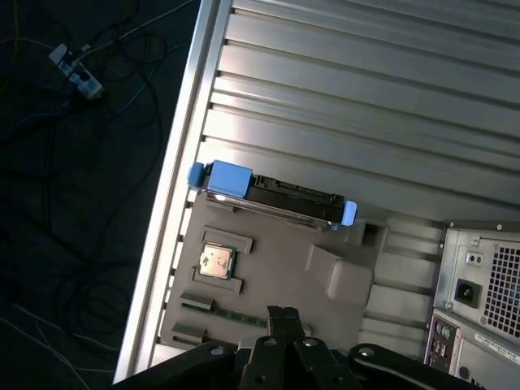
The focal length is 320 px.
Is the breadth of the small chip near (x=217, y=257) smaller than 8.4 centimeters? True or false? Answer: true
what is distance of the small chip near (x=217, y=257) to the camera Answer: I'd say 35.2 centimeters.
